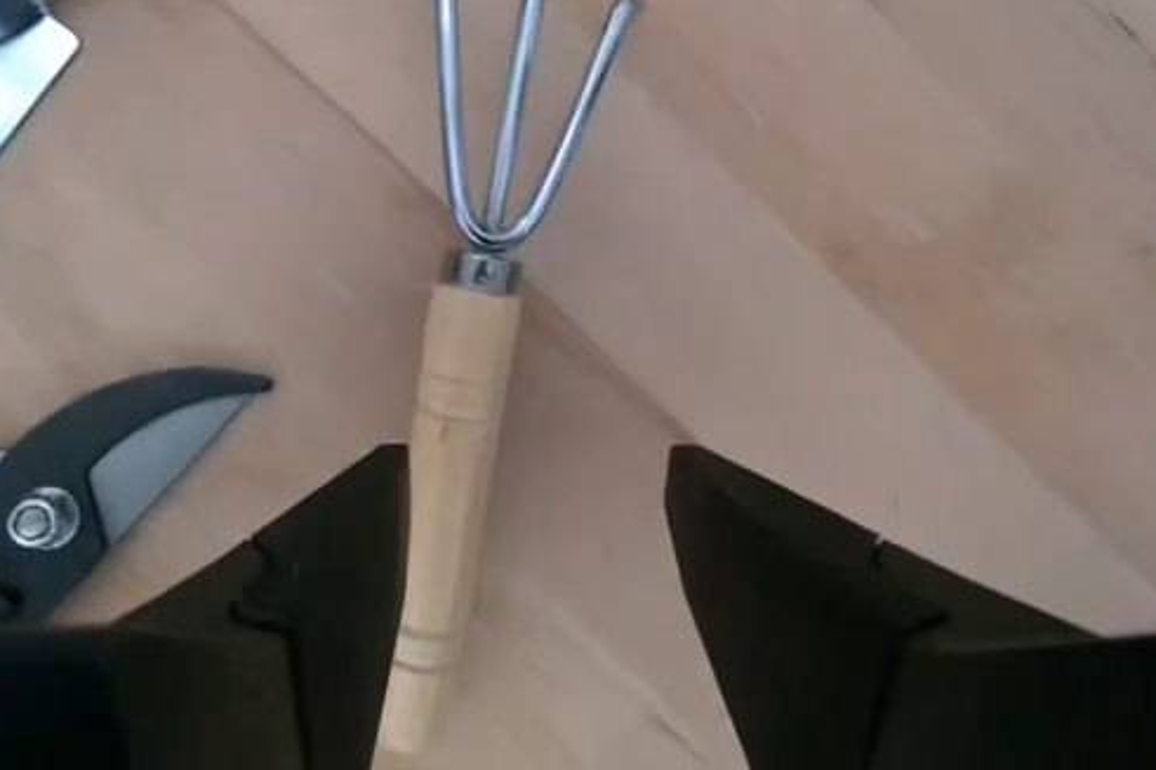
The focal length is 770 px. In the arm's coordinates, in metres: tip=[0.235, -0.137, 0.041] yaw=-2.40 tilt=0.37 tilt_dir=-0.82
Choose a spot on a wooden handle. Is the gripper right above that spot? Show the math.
Wooden handle: at (472, 319)
Where the gripper would land: (524, 448)
Error right in the picture ~ -0.010 m
Error up in the picture ~ 0.026 m
Picture right, in the arm's axes = (cos(yaw), sin(yaw)) = (cos(-2.40), sin(-2.40)) = (-0.737, -0.675)
Picture up, in the arm's axes = (-sin(yaw), cos(yaw)) = (0.675, -0.737)
Move = error right * picture right + error up * picture up = -0.010 * (-0.737, -0.675) + 0.026 * (0.675, -0.737) = (0.025, -0.012) m
Target = tip + move = (0.235, -0.137) + (0.025, -0.012) = (0.260, -0.149) m
Distance to move = sqrt(0.025**2 + (-0.012)**2) = 0.028 m
Lined up (within 0.02 m)? 0.028 >= 0.02, so no
